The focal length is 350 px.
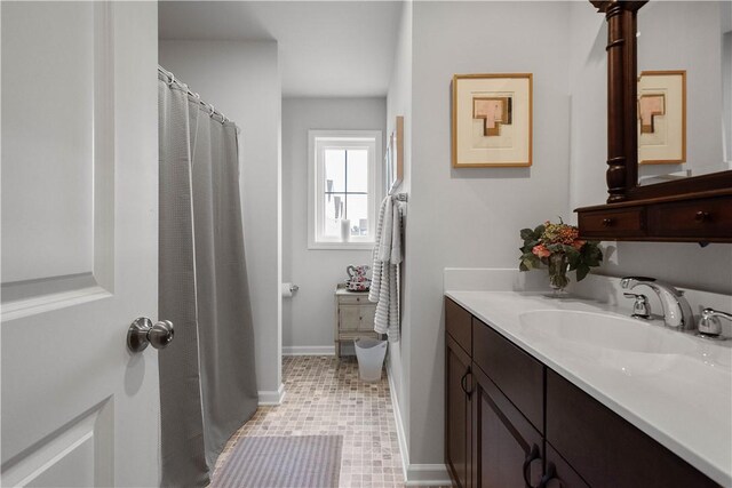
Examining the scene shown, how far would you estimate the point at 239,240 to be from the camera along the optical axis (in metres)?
2.14

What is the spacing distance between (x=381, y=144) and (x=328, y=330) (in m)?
1.87

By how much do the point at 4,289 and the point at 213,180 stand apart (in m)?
1.66

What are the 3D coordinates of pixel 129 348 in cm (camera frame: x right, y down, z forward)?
(-41, 18, 61)

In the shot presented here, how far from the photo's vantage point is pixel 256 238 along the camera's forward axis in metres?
2.37

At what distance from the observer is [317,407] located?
2318mm

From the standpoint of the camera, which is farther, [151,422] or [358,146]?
[358,146]

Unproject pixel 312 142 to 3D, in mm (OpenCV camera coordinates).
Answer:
(-508, -972, 3322)

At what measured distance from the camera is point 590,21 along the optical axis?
1428mm

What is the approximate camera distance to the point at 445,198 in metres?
1.60

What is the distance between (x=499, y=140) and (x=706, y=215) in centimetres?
91

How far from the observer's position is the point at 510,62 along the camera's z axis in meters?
1.58

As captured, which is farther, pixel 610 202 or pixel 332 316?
pixel 332 316

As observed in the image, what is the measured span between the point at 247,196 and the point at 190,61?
3.22ft

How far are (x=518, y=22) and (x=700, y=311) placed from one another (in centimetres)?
136

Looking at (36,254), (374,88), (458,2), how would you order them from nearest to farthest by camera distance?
(36,254), (458,2), (374,88)

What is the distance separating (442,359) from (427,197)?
75 cm

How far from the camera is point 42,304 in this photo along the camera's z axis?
451 mm

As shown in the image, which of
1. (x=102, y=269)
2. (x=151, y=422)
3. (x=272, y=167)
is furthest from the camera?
(x=272, y=167)

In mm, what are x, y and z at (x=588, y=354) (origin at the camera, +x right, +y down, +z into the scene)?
(541, 270, 847)

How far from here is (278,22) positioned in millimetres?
2166

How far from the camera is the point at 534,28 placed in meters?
1.58
